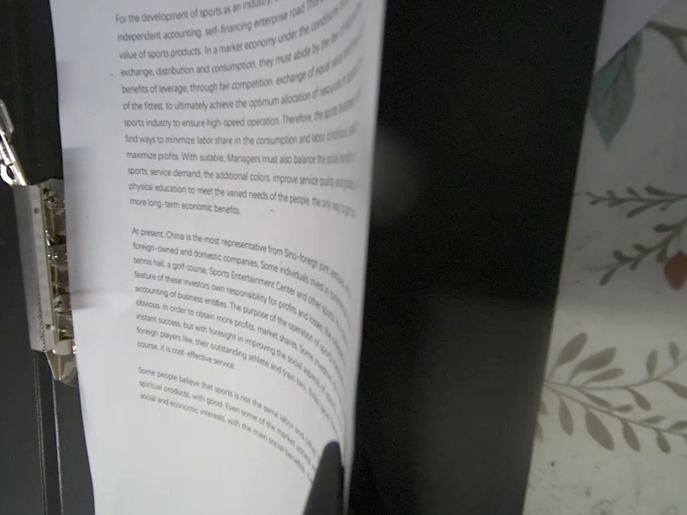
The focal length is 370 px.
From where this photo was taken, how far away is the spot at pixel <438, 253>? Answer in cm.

Close to 13.7 cm.

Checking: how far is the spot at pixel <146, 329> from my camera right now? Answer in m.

About 0.180 m from the camera.

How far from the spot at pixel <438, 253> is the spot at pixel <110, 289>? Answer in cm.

approx 15.4 cm

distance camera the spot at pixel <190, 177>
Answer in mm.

Its depth is about 159 mm.

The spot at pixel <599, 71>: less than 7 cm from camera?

no

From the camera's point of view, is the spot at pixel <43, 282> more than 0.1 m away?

yes

